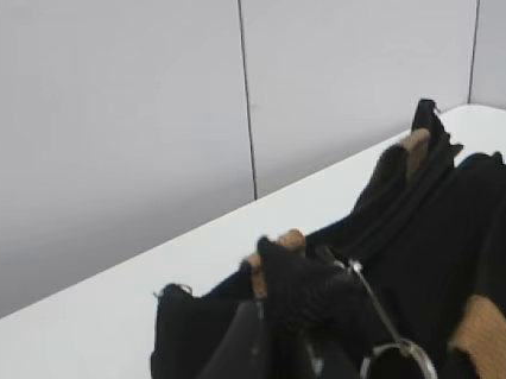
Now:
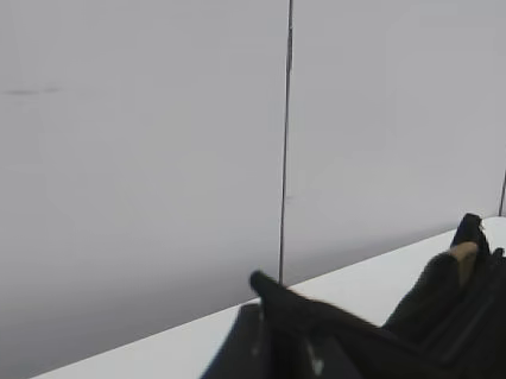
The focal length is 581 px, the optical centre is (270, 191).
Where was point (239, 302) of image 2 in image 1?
[217, 218]
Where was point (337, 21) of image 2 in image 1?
out of view
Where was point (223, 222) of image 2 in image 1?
[189, 138]
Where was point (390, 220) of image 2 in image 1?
[360, 118]
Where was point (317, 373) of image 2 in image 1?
on the gripper
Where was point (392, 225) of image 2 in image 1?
[362, 122]
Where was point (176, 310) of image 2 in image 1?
[153, 232]
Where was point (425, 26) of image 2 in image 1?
out of view
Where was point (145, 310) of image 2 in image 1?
[121, 235]
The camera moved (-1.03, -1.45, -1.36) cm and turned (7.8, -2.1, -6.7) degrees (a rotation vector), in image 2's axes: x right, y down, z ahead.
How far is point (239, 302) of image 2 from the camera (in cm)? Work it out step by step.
In image 1: (217, 218)
Lens distortion: small
Corrected for the turn = (217, 218) rotated by (-7.8, 2.1, 6.7) degrees = (230, 293)
Disparity in x = 230 - 239 = -9 px, too small to triangulate
Depth: about 66.6 cm
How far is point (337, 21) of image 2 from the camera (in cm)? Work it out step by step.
In image 1: out of view, so can't triangulate
Depth: about 63.0 cm
